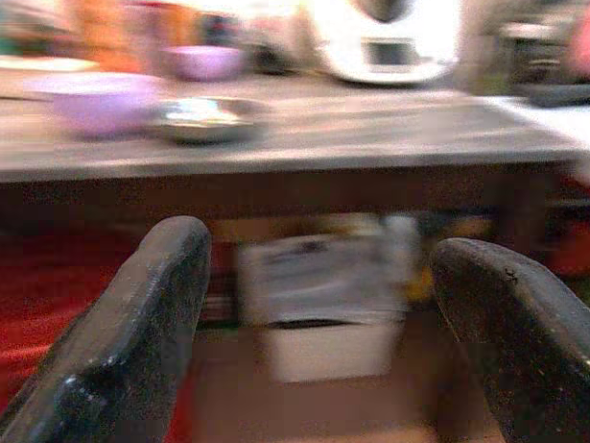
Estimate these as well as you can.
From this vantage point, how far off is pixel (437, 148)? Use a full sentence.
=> Pixel (437, 148) appears at a camera distance of 469 millimetres.
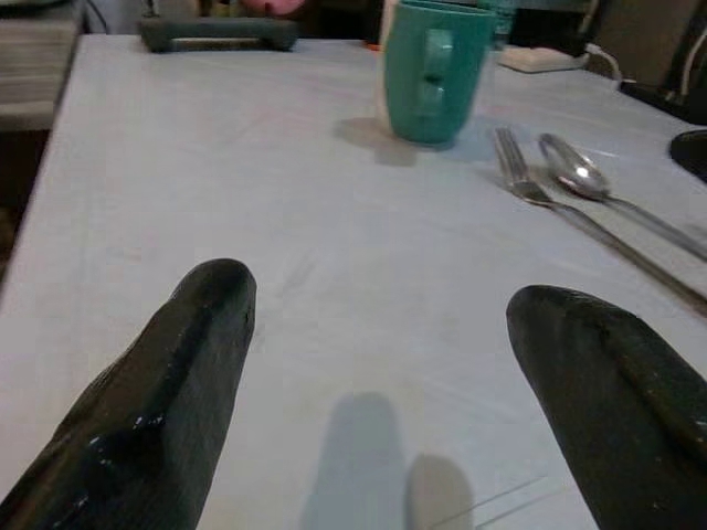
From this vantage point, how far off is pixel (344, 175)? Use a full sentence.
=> Pixel (344, 175) appears at a camera distance of 292 millimetres.
